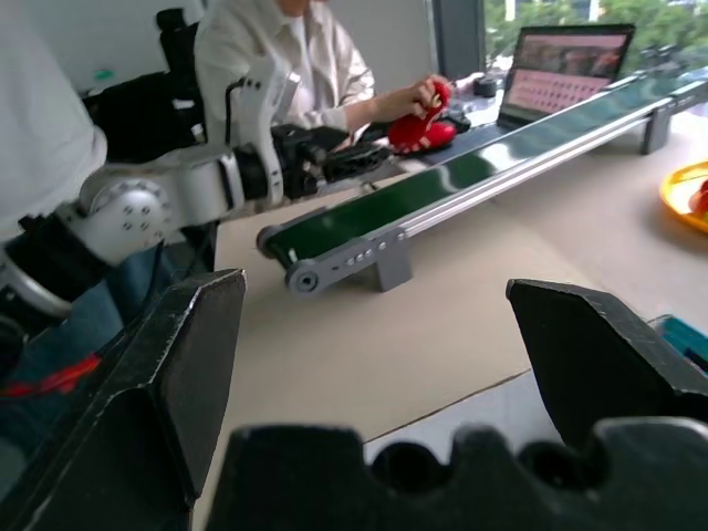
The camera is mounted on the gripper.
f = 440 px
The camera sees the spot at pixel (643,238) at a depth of 18.6 inches.
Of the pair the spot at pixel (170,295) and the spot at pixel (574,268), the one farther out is the spot at pixel (574,268).
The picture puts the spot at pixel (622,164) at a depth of 23.8 inches.
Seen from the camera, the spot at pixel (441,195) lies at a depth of 19.0 inches.
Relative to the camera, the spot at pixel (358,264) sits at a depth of 17.0 inches.
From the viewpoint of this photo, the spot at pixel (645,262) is 17.3 inches away.
